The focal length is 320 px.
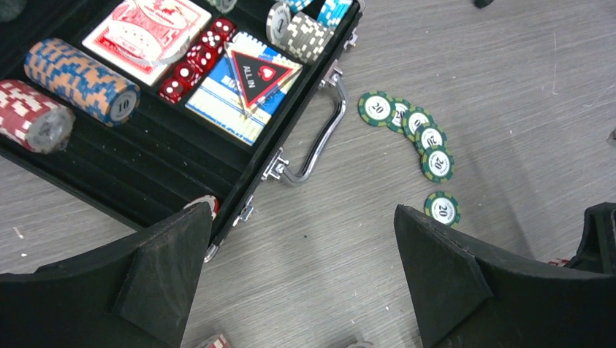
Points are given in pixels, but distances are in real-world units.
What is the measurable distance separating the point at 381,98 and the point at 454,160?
0.104m

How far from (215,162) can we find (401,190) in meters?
0.181

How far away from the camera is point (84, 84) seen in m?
0.230

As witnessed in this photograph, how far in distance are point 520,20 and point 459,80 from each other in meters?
0.148

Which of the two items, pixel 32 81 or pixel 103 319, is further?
pixel 32 81

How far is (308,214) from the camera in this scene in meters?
0.290

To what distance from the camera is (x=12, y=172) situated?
0.247m

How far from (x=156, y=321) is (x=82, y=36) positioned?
0.880ft

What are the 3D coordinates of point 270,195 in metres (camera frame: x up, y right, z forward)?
(-0.019, -0.034, 0.286)

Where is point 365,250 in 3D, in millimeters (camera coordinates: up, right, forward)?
(-71, 54, 293)

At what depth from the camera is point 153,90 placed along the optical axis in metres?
0.263

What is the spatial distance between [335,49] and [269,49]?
0.205ft

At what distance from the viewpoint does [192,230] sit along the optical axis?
0.126 meters

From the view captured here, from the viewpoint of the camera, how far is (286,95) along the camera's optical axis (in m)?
0.279

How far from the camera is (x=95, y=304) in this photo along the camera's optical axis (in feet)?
0.225

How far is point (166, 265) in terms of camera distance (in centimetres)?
10.3

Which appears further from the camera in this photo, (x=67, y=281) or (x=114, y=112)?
(x=114, y=112)

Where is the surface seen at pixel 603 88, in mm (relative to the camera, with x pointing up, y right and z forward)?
(113, 391, 415)

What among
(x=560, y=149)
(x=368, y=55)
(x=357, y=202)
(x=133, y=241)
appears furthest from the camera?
(x=560, y=149)

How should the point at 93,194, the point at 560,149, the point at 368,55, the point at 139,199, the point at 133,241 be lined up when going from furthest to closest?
1. the point at 560,149
2. the point at 368,55
3. the point at 139,199
4. the point at 93,194
5. the point at 133,241

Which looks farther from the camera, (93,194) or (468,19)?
(468,19)

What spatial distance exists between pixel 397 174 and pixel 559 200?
20.1 centimetres

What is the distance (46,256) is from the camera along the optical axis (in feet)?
0.783
